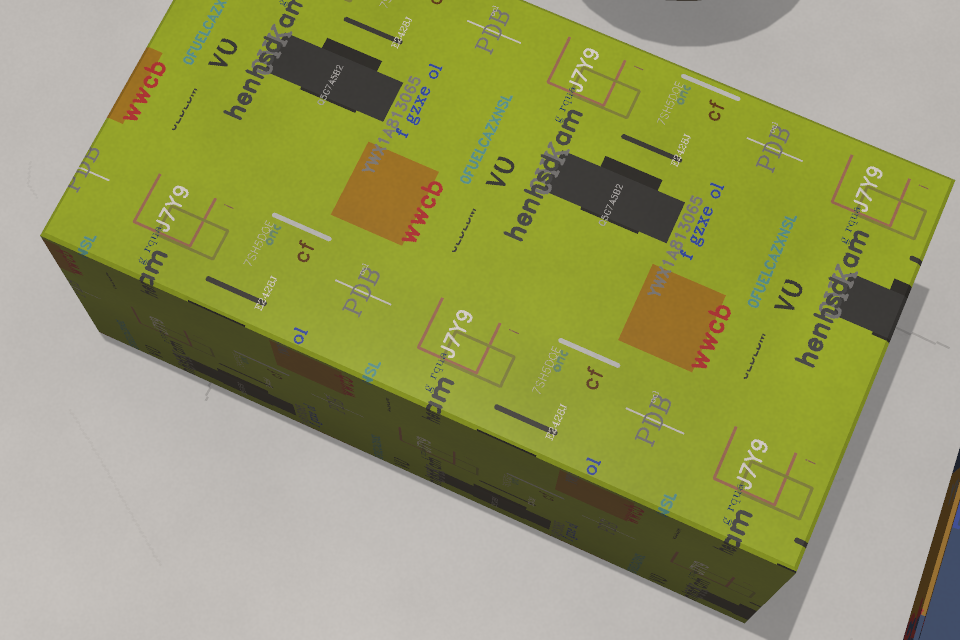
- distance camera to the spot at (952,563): 16 in
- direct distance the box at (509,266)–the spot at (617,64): 2 in
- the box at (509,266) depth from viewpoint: 14 in
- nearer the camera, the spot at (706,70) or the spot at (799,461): The spot at (799,461)
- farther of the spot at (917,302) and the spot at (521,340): The spot at (917,302)
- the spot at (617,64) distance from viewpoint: 15 in
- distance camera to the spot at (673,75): 15 in
